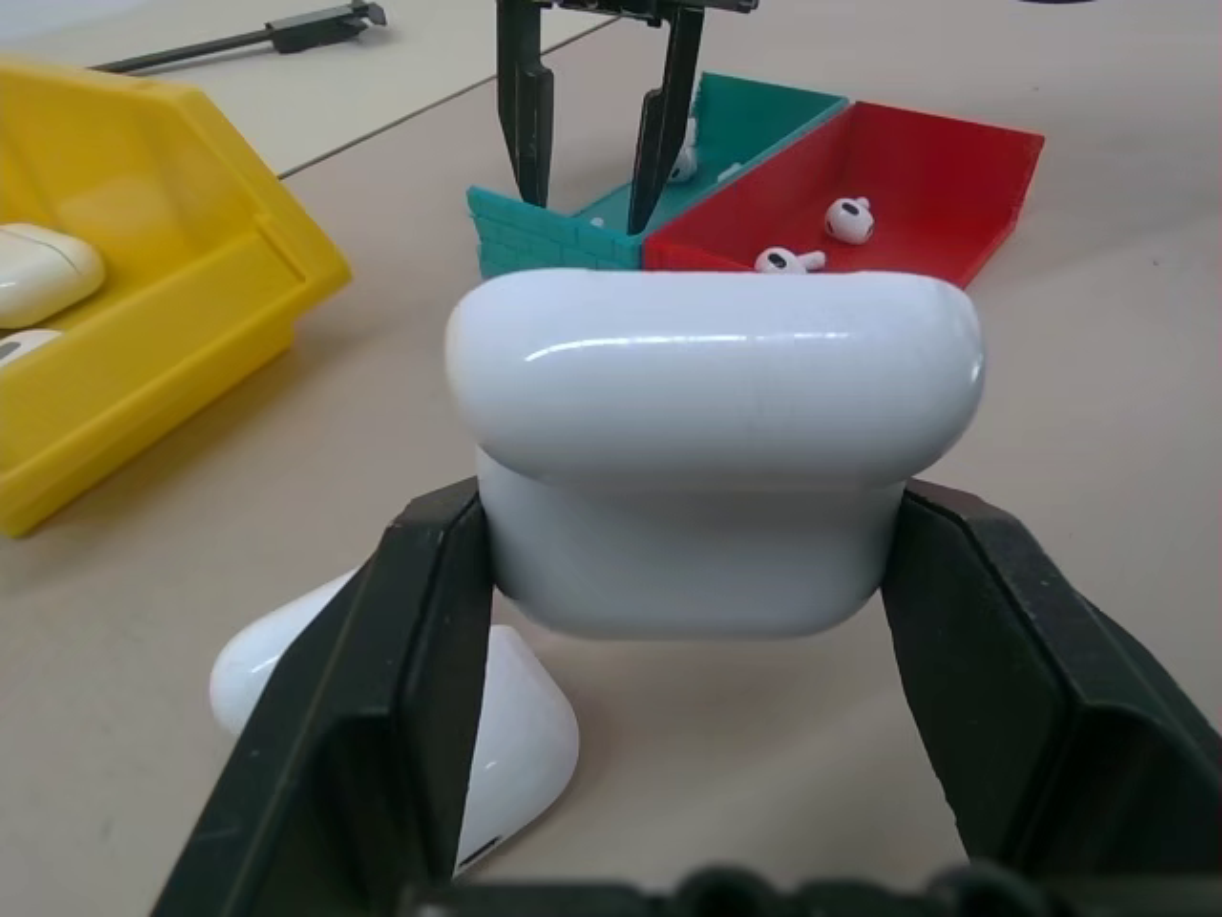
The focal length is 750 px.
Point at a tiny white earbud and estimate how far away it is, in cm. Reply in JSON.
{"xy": [850, 220], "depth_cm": 25.9}
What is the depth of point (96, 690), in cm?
15.1
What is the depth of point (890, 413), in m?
0.068
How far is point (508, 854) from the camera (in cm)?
12.3
